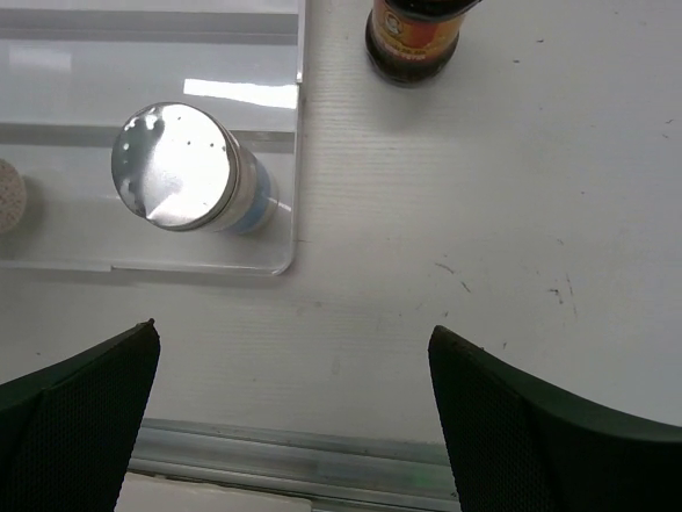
**Is 200 mm more than the distance from the fingertips to the tray at (44, 80)? True or false?**
False.

**teleop check: sideways distance from claw to the red-lidded jar at (412, 35) in millimetres? Tell me briefly.**
Roughly 65 mm to the right for the red-lidded jar at (412, 35).

**The red-lidded jar at (412, 35): still ahead of the fingertips after they advance 100 mm in the direction they face? True or false?**
True.

